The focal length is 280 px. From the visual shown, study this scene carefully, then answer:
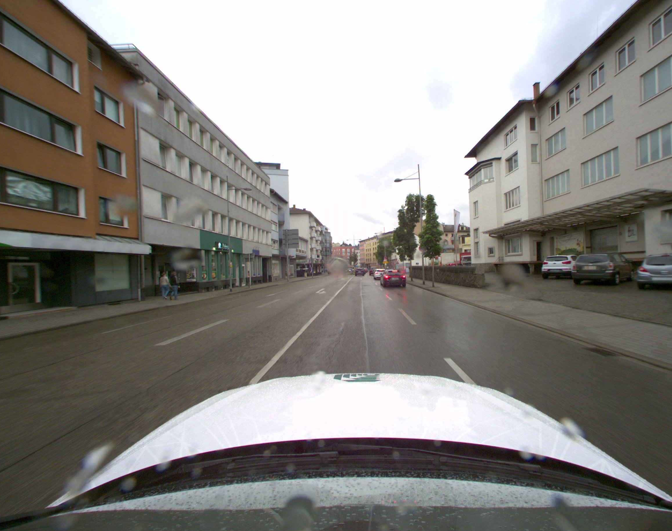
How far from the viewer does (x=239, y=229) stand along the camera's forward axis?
3080cm

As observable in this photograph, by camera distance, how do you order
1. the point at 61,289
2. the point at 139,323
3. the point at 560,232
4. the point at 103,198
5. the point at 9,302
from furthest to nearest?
1. the point at 560,232
2. the point at 103,198
3. the point at 61,289
4. the point at 9,302
5. the point at 139,323

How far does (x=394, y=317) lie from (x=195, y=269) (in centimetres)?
1921

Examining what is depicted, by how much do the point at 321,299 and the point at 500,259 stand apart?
29033 millimetres

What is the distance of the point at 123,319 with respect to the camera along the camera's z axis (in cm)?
1172

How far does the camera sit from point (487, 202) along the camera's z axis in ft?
115

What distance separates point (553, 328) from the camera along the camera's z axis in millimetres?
6436

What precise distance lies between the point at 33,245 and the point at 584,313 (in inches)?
744

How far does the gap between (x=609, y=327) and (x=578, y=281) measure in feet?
33.2

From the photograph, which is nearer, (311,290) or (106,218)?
(106,218)

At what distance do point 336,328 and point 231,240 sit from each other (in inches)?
939

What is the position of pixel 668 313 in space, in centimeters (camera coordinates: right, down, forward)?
(892, 128, 698)

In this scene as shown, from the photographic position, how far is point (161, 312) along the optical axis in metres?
13.2

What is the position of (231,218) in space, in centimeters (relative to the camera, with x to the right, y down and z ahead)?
(-1029, -465, 2871)

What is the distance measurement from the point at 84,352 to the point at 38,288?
10.4 metres

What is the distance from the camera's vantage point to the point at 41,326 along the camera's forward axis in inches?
405

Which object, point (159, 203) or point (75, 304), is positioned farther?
point (159, 203)

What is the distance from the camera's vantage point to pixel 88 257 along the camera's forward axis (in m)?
14.2

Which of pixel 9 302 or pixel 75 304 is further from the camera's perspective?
pixel 75 304

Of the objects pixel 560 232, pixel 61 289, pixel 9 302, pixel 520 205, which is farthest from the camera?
pixel 520 205

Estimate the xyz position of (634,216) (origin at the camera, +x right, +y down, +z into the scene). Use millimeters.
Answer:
(21216, -3428, 18630)

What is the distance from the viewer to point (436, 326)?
7.30 m

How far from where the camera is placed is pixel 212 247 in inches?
984
